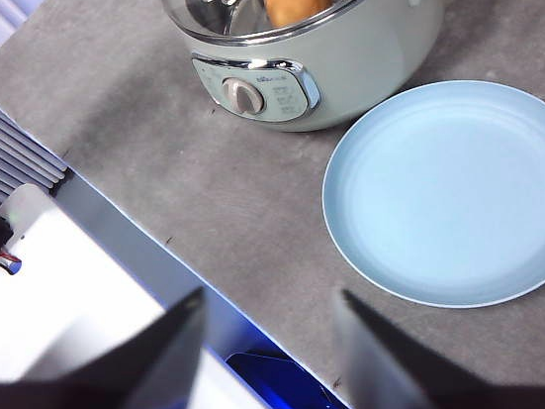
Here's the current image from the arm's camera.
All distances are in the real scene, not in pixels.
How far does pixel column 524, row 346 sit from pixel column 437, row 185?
~13.7 centimeters

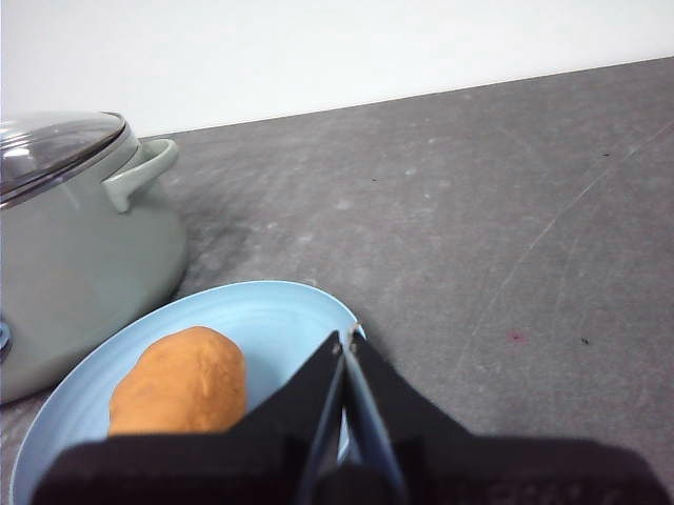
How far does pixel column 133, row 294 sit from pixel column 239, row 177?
~30.2 centimeters

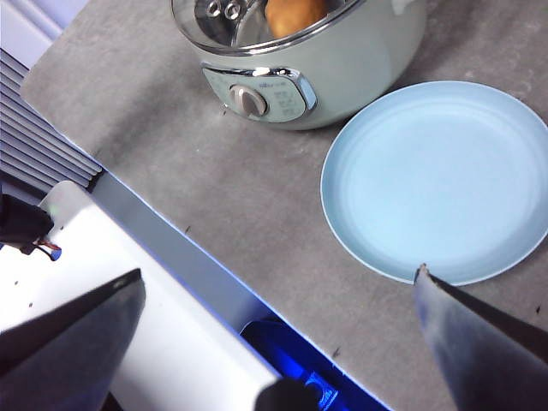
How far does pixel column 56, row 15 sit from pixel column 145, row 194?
~118.0 centimeters

